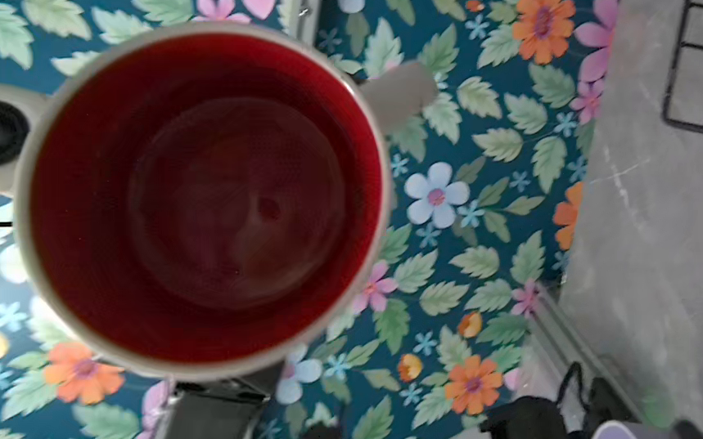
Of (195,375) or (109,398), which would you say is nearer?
(195,375)

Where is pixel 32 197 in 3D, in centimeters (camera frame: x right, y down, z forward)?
(-6.7, -0.6, 14.5)

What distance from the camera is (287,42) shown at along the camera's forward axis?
5.79 inches

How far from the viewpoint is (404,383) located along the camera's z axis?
851 mm

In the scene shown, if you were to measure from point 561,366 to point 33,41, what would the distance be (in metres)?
0.721

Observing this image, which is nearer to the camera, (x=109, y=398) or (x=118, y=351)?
(x=118, y=351)

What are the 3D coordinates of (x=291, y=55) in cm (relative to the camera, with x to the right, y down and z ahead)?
(-1.4, -4.2, 15.0)

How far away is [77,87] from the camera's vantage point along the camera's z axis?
146 millimetres

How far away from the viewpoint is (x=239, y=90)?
0.181 m

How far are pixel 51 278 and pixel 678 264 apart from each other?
1.613 ft

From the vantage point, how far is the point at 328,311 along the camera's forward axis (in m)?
0.153

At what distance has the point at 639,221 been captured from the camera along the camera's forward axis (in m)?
0.538

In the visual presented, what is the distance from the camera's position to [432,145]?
755 mm

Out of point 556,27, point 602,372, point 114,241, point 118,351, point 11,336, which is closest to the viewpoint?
point 118,351

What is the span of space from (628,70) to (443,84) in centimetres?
24.8

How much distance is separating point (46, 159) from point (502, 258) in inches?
28.34

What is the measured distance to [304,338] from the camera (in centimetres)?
15.4
